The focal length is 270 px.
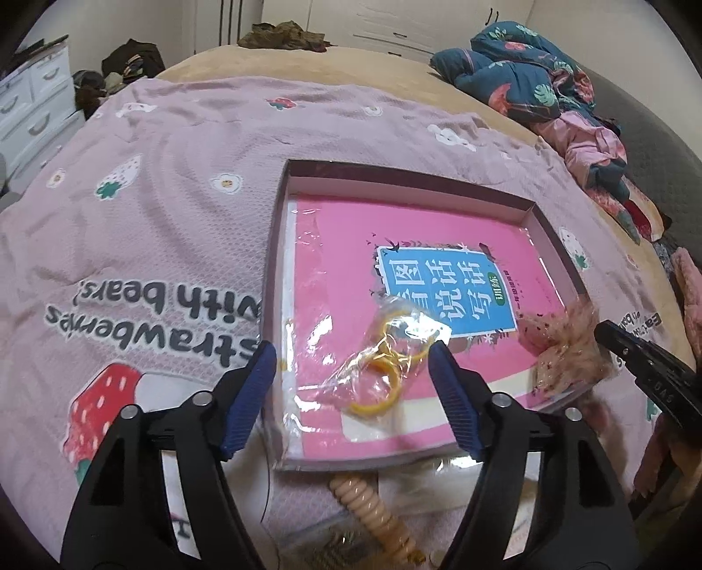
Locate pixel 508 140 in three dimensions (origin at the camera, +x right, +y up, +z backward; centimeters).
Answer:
(36.1, 31.7, -48.1)

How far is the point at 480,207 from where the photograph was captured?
0.282 meters

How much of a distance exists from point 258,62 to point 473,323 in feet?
3.020

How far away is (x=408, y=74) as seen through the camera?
2.665 ft

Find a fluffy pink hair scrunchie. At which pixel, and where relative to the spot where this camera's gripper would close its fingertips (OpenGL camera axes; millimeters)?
(566,346), offset (196, -26, -52)

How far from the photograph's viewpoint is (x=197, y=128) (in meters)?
0.278

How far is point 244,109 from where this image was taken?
1.030ft

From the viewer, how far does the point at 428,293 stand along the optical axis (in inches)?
8.16

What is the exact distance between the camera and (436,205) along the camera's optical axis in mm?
274

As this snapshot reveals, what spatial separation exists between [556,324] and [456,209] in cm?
16.3

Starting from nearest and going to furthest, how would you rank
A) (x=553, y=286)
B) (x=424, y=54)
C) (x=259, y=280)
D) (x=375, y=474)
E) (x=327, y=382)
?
(x=375, y=474) → (x=327, y=382) → (x=259, y=280) → (x=553, y=286) → (x=424, y=54)

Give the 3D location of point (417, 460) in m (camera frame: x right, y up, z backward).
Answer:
(0.037, -0.101, -0.123)

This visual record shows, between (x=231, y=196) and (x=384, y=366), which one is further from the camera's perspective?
(x=231, y=196)

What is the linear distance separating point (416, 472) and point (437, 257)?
0.174 m

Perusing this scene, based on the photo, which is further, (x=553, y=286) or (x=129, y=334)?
(x=553, y=286)

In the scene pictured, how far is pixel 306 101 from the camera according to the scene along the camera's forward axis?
0.371 meters

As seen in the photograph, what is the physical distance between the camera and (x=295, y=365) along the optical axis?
160mm

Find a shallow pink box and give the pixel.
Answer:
(544, 223)

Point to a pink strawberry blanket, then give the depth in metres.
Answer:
(153,219), 0.186 metres

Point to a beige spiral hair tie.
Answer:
[377, 513]

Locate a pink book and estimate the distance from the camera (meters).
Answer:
[351, 245], 0.223 meters

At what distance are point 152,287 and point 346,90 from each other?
46.3cm
